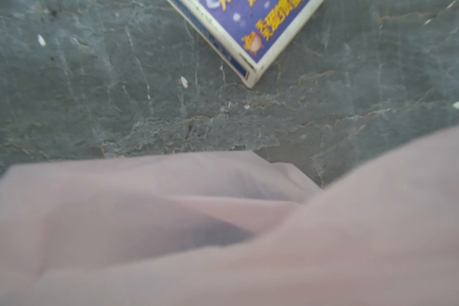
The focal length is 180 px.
How far is the small printed box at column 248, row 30 from me, looking through this camera? (Unit: cm) Reply in plain English.
=> Depth: 8.2 centimetres.
Which way is the small printed box from the fingertips, left or right, and how far? (Unit: cm) Reply in plain English.
=> About 0.5 centimetres right, I think.
